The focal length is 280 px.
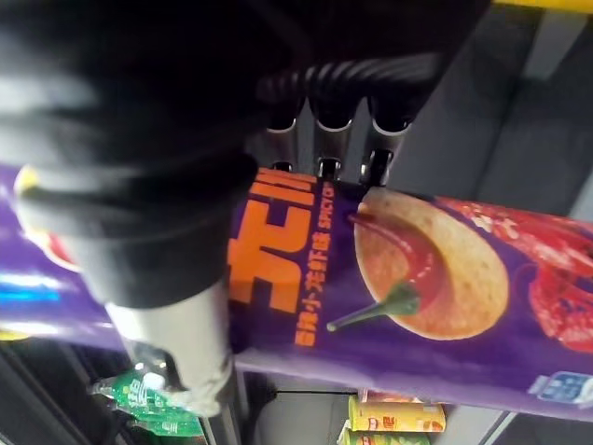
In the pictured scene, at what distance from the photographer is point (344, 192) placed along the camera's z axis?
0.104m

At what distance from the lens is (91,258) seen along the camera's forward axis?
0.166 ft

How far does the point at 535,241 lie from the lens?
102 millimetres

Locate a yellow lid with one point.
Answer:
(351, 413)

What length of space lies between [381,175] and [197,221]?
10.2cm

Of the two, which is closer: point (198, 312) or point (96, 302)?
point (198, 312)

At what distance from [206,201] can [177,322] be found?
3.0 centimetres

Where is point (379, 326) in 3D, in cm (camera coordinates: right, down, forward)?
(2.5, 3.2, 8.6)

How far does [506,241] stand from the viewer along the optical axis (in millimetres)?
100

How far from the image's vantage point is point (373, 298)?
88 millimetres

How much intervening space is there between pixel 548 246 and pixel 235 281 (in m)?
0.109

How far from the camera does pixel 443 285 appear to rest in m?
0.092

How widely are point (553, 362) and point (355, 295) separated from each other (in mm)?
63

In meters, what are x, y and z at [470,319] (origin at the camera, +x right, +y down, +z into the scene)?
(0.054, 0.031, 0.089)

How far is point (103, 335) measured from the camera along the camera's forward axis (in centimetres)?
8.6

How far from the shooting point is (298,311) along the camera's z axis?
8.5 centimetres

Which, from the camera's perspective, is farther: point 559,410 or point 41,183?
point 559,410

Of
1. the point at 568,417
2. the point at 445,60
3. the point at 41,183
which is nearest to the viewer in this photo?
the point at 41,183
